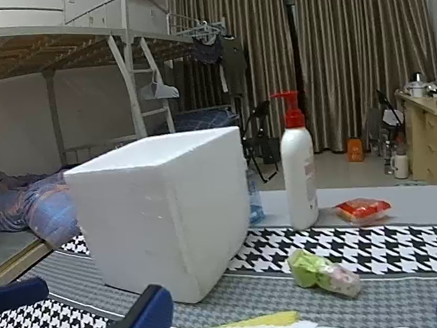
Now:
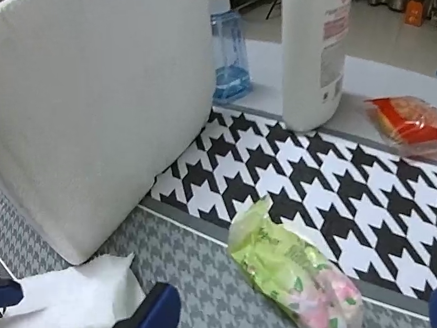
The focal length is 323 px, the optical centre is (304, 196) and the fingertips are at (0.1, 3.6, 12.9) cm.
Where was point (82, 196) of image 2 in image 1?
[205, 261]
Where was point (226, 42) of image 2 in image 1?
[248, 188]
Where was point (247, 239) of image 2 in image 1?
[297, 258]
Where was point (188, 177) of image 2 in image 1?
[248, 258]
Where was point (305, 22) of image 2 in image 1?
[295, 168]
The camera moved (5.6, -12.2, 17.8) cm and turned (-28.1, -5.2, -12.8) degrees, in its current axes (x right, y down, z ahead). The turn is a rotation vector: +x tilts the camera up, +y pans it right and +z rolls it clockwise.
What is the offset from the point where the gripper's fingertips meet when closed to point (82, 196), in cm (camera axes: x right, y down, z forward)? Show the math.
Match in image 1: (205, 261)
Lens distortion: too large to triangulate
Estimated depth ≈ 14.6 cm
Right of the camera ≈ -12.2 cm
Down from the camera ≈ 0.0 cm
From the fingertips = (right, down, depth) − fingertips = (-12.2, 0.0, 14.6) − (0.1, 3.6, 12.9) = (-12.3, -3.6, 1.7) cm
Between the fingers? no
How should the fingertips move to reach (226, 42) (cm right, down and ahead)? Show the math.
Match in image 1: (248, 188)
Lens distortion: too large to triangulate
Estimated depth ≈ 25.3 cm
Right of the camera ≈ -6.8 cm
Down from the camera ≈ -13.4 cm
From the fingertips = (right, down, depth) − fingertips = (-6.8, -13.4, 25.3) − (0.1, 3.6, 12.9) = (-6.9, -17.0, 12.4) cm
Between the fingers? no
